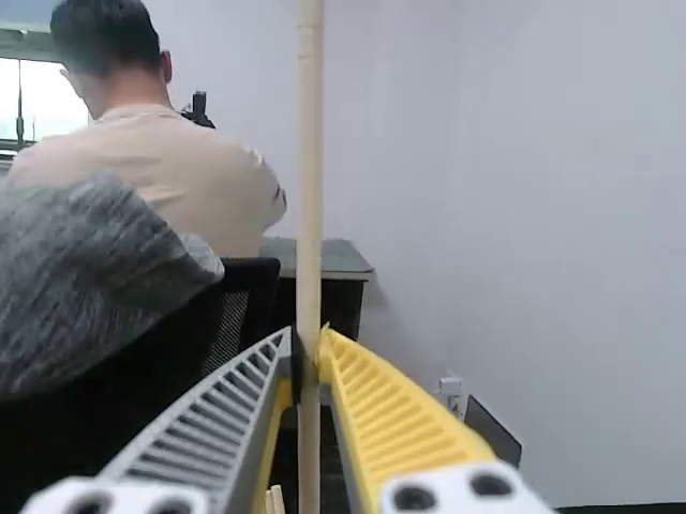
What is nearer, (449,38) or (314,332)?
(314,332)

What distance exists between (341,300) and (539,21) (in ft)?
2.977

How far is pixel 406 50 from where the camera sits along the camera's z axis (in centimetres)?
148.8

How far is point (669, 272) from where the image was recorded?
0.773m

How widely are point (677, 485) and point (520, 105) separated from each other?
32.14 inches

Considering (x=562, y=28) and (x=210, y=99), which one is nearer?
(x=562, y=28)

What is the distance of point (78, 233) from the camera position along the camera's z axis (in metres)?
0.323

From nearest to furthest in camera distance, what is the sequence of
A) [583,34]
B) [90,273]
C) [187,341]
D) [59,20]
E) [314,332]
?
[314,332]
[90,273]
[187,341]
[59,20]
[583,34]

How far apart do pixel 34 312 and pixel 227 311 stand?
0.233 meters

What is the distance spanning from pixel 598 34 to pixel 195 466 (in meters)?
1.092

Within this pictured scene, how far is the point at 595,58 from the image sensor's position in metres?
0.932

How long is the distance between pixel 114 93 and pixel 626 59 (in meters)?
0.856

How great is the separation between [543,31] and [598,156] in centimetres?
34.8

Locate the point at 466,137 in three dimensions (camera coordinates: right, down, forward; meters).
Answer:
(0.380, -0.315, 1.367)

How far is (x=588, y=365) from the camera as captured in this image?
92.7 centimetres

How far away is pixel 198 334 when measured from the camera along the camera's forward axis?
547mm

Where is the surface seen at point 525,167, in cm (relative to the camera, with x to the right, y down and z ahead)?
(44.7, -19.0, 112.4)

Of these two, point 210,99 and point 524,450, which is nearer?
point 524,450

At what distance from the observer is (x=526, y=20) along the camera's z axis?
3.724 ft

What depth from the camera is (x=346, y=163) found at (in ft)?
5.150

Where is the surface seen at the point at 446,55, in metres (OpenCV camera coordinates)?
(0.341, -0.578, 1.449)

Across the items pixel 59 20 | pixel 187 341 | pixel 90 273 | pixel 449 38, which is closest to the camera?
pixel 90 273

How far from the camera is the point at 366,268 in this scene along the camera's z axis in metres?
1.453
